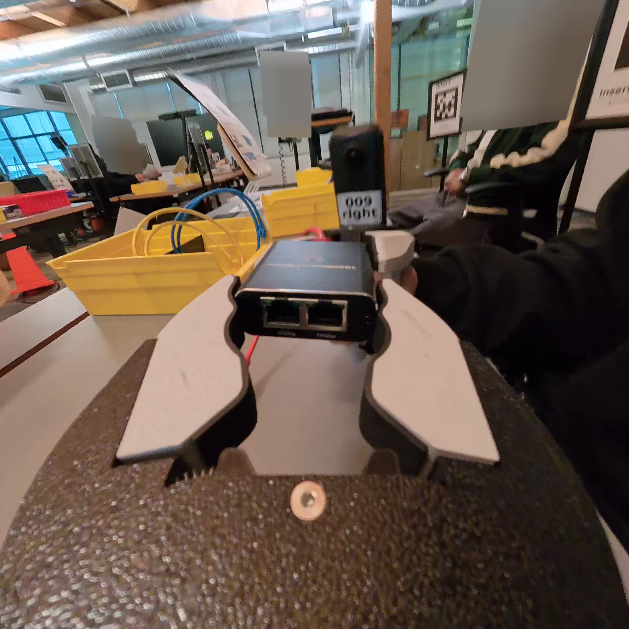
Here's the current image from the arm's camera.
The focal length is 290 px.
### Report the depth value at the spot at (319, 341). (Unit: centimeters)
Roughly 35.0 cm from the viewpoint.

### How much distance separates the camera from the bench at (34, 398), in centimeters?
The camera is 32.3 cm from the bench at (34, 398).

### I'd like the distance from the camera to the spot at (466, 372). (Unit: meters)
It's 0.079 m away.

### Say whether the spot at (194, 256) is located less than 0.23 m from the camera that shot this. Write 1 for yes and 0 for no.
0

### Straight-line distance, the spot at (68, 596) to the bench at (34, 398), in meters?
Somewhere around 0.402 m.

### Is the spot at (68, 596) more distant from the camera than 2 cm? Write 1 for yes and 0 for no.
1

